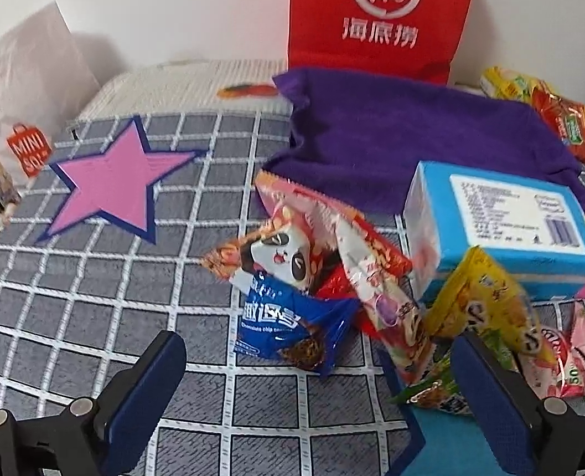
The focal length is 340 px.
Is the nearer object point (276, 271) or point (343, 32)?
point (276, 271)

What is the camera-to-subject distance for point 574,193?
0.277 metres

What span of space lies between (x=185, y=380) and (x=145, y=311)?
0.057 m

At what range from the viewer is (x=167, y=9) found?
415mm

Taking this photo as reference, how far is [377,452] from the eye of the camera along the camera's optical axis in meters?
0.153

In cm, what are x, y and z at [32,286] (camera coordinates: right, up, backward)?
(-20.8, -3.8, -21.2)

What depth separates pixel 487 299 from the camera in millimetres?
169

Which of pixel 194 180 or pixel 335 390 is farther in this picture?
pixel 194 180

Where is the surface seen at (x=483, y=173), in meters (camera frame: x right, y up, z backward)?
(0.145, 0.050, -0.228)

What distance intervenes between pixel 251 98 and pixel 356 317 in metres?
0.311

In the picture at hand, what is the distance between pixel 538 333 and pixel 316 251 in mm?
145

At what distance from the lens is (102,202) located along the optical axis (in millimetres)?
276

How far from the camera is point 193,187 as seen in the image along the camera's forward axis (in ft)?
0.951

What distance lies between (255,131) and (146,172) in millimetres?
118

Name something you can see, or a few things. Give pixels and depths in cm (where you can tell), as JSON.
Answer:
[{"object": "panda packet", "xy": [278, 262], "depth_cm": 19.4}, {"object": "yellow packet", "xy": [483, 298], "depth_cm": 17.1}, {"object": "grey checked cloth", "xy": [48, 315], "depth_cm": 19.9}, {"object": "purple cloth", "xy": [414, 132], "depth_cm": 35.4}, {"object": "blue box", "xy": [497, 224], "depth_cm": 19.6}, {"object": "white bag", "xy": [32, 77]}]

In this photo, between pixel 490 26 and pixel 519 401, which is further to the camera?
pixel 490 26

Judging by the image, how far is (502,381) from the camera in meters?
0.071

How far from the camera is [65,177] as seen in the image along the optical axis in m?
0.297
